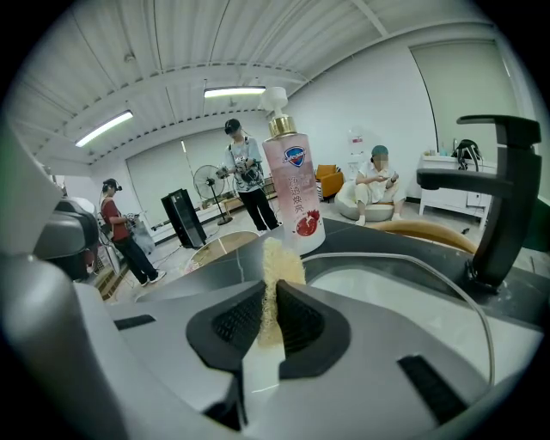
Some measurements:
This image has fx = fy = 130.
Along the camera's viewing axis, point (x=330, y=124) is 2.28 m out.
Measured from the camera, point (x=247, y=223) is 2.74 m away.
The z-distance from the camera to point (x=335, y=140) is 2.37 m.
Of point (x=246, y=175) and point (x=171, y=135), the one nearer the lens is point (x=246, y=175).
Between point (x=221, y=120) and point (x=335, y=140), the distance is 3.23 m.
